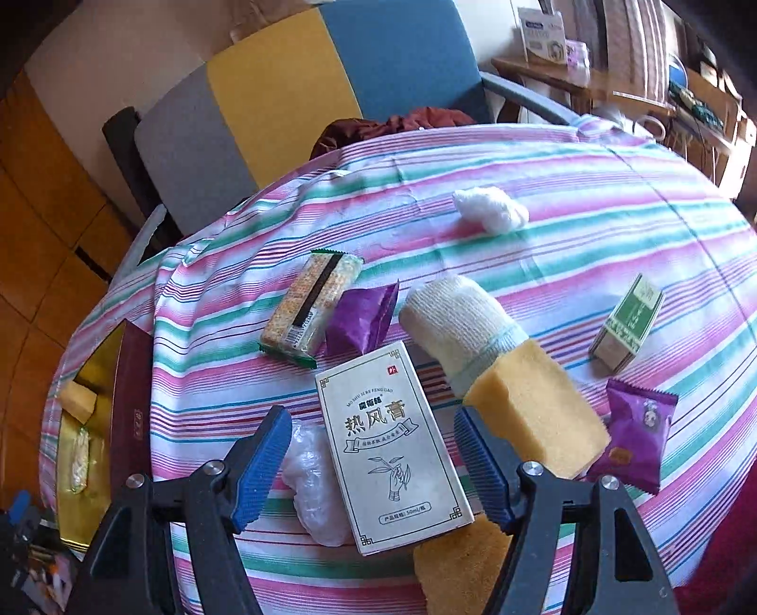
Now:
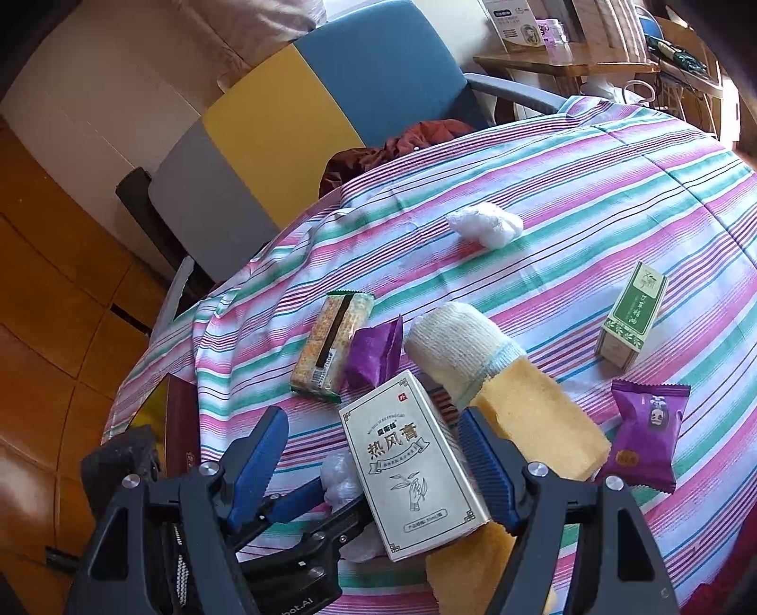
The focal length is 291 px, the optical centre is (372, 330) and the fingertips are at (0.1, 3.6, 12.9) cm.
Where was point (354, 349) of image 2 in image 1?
[339, 311]
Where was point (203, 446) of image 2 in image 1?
[153, 403]
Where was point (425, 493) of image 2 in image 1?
[408, 481]
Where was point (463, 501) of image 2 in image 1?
[451, 495]
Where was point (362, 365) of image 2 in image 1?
[351, 328]
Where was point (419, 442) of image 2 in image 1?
[406, 423]
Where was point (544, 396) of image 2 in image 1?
[553, 382]
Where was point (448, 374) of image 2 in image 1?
[448, 348]
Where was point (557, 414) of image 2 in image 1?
[566, 402]
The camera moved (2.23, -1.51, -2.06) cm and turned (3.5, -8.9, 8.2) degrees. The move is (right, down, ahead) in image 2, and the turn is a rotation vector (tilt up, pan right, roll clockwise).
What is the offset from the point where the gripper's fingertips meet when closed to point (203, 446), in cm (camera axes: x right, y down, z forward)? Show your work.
In image 1: (153, 403)
Lens distortion: too large to triangulate
Depth ≈ 26.6 cm
Right of the camera ≈ -18.8 cm
Down from the camera ≈ 12.9 cm
Offset = (right, down, depth) − fingertips = (-18.8, 12.9, 26.6) − (0.1, 3.6, 12.9) = (-18.9, 9.3, 13.7) cm
Would the fingertips close on that exact spot? no
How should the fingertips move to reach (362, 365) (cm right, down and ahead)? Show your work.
In image 1: (351, 328)
Lens distortion: small
Without the rotation = (351, 328) rotated by (-3.5, 8.9, -8.2) degrees = (397, 346)
Parallax in x = 397 − 362 = 35 px
Pixels from centre = 397 − 372 = 25 px
Depth = (focal length × move right − pixels from centre × move ahead) ÷ parallax = (291 × 2.23 − 25 × (-2.06)) ÷ 35 = (648.93 − (-51.5)) ÷ 35 = 700.43 ÷ 35 = 20.0 cm
Right of the camera = (x − centre x) × depth ÷ focal length = (362 − 372) × 20.0 ÷ 291 = -0.7 cm
Down from the camera = (y − centre y) × depth ÷ focal length = (365 − 330) × 20.0 ÷ 291 = 2.4 cm
Offset = (right, down, depth) − fingertips = (-0.7, 2.4, 20.0) − (0.1, 3.6, 12.9) = (-0.8, -1.2, 7.1) cm
Would the fingertips close on that exact spot? no
